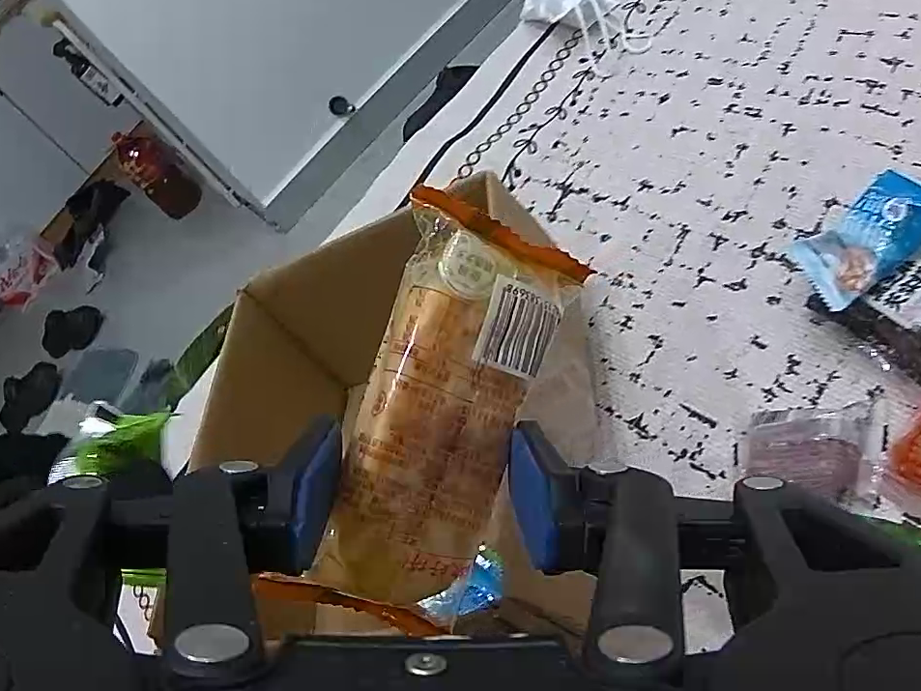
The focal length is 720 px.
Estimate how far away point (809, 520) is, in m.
0.076
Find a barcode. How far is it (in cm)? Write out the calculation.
Location: (520, 320)
Edges: (504, 370), (531, 288)
Span in pixels = √((531 - 504)² + (370 - 288)²) = 86 px
Actual span ≈ 1.6 cm
Depth = focal length × actual span / span in pixels = 720 × 1.6 / 86 = 13.4 cm
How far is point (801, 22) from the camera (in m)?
0.370
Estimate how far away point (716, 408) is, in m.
0.278
